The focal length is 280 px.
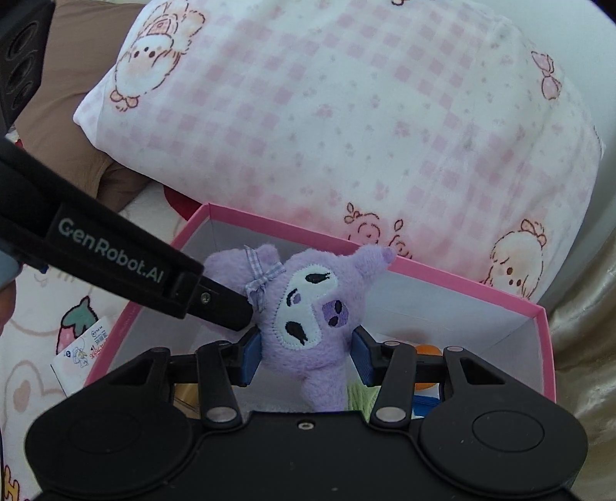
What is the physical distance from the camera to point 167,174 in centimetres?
27.1

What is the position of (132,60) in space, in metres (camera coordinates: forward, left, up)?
(0.209, 0.188, 0.226)

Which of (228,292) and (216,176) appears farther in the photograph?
(216,176)

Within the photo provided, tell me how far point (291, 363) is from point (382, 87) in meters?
0.255

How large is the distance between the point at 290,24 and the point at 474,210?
0.864 feet

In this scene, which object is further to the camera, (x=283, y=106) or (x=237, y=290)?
(x=283, y=106)

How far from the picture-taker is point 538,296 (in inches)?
10.99

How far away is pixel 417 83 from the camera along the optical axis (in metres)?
0.225

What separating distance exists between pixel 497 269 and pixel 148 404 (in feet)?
1.038

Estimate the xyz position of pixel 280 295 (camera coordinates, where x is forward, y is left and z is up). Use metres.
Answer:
(0.134, 0.012, -0.012)

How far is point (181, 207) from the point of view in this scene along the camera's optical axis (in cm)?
32.7

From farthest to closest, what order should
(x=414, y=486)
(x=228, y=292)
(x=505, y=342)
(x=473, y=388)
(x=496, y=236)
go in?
(x=496, y=236) → (x=505, y=342) → (x=228, y=292) → (x=473, y=388) → (x=414, y=486)

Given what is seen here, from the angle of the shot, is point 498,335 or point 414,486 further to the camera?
point 498,335

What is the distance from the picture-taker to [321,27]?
0.212 meters

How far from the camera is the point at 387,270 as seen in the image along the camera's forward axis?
0.673 feet

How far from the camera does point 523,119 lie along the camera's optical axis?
0.691 feet

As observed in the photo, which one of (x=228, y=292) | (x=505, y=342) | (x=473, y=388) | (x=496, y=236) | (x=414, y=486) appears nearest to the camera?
(x=414, y=486)

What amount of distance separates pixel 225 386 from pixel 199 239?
0.150 m

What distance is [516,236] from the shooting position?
0.249 metres

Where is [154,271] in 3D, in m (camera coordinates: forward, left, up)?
(0.071, 0.041, -0.001)

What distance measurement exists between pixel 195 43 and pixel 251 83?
0.260 feet

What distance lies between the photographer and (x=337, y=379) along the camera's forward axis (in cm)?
12.8

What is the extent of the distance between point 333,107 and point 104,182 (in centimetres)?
29.1
